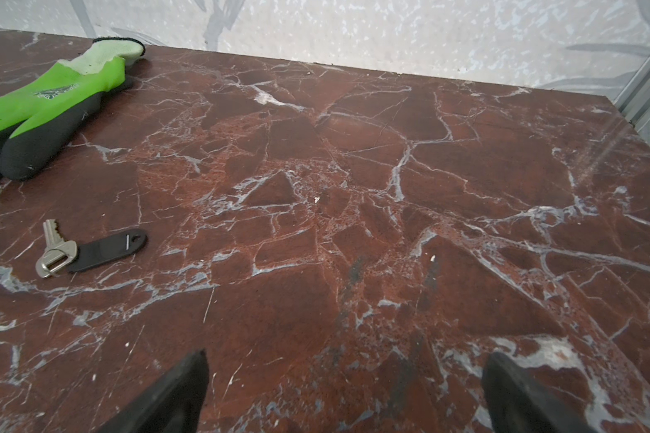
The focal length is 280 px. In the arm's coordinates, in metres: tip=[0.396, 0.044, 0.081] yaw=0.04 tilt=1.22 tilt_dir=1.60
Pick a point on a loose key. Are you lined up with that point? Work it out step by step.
Loose key: pixel (56, 250)
Going straight down, the gripper lands at: (333, 409)
Offset right in the image ~ -0.195 m
Offset up in the image ~ 0.087 m
Image right, in the arm's axes = (cos(yaw), sin(yaw)) = (cos(0.04), sin(0.04)) = (0.999, 0.040)
Image up, in the arm's axes = (-sin(yaw), cos(yaw)) = (-0.040, 0.999)
Move = offset right * image right + offset up * image up = -0.195 * (0.999, 0.040) + 0.087 * (-0.040, 0.999) = (-0.198, 0.079) m
New position = tip + move = (0.396, 0.044) + (-0.198, 0.079) = (0.198, 0.123) m
Distance to move = sqrt((-0.198)**2 + 0.079**2) = 0.213 m
Lined up (within 0.02 m)? 0.213 >= 0.02, so no
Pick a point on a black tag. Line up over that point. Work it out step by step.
Black tag: pixel (108, 244)
Going straight down, the gripper lands at: (333, 409)
Offset right in the image ~ -0.163 m
Offset up in the image ~ 0.094 m
Image right, in the arm's axes = (cos(yaw), sin(yaw)) = (cos(0.04), sin(0.04)) = (0.999, 0.040)
Image up, in the arm's axes = (-sin(yaw), cos(yaw)) = (-0.040, 0.999)
Move = offset right * image right + offset up * image up = -0.163 * (0.999, 0.040) + 0.094 * (-0.040, 0.999) = (-0.167, 0.087) m
New position = tip + move = (0.396, 0.044) + (-0.167, 0.087) = (0.229, 0.131) m
Distance to move = sqrt((-0.167)**2 + 0.087**2) = 0.188 m
Lined up to begin with (within 0.02 m)? 0.188 >= 0.02, so no
